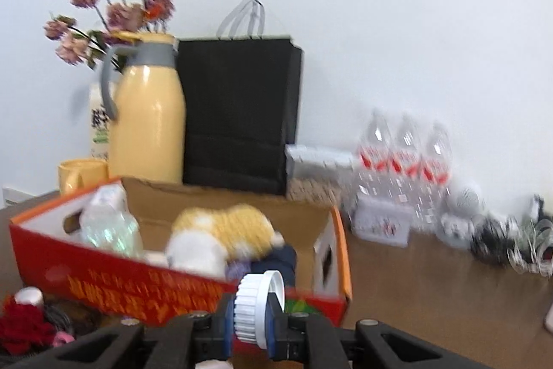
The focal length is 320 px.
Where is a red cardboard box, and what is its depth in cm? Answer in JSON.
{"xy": [52, 259], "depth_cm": 25.2}
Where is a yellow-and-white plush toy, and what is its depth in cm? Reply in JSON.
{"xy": [206, 239], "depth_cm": 27.9}
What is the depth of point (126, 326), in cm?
8.4
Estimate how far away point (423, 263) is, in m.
0.440
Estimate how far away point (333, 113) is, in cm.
60.5
